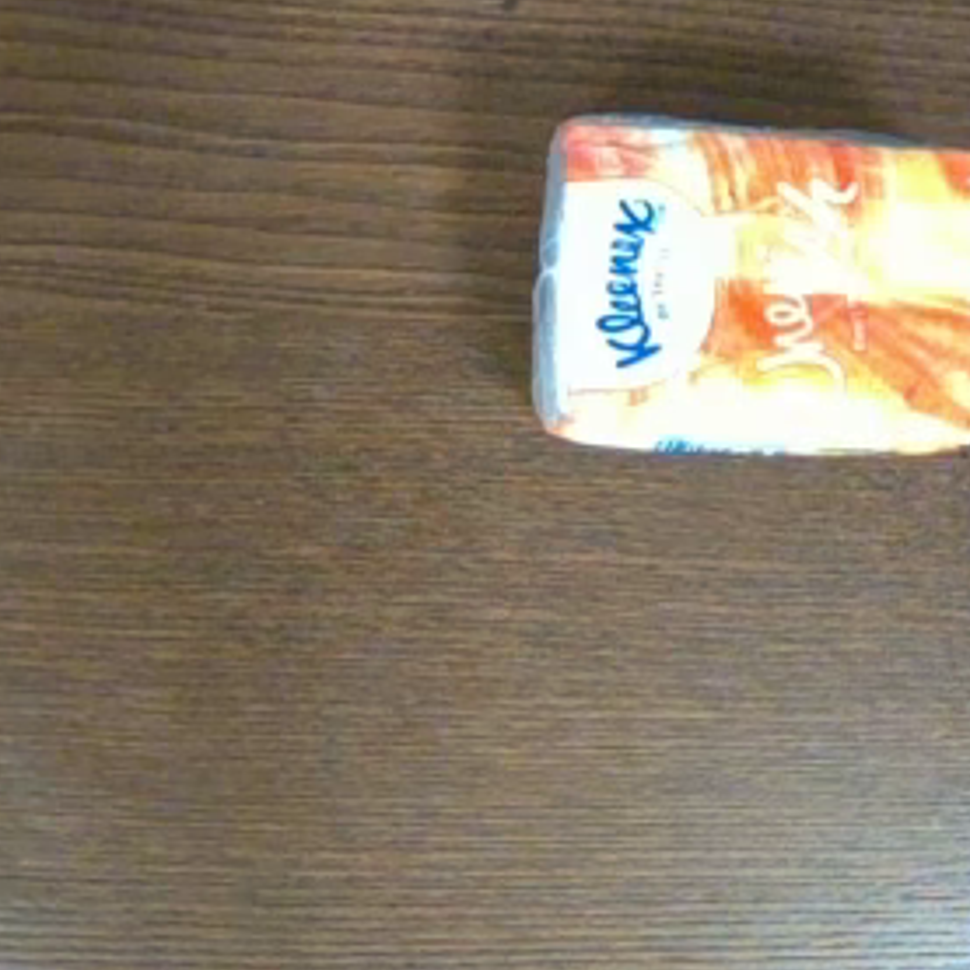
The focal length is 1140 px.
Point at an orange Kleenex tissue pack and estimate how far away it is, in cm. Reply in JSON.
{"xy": [765, 292], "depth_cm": 18.8}
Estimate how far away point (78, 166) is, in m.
0.20
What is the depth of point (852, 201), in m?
0.18
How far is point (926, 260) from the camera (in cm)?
18.9
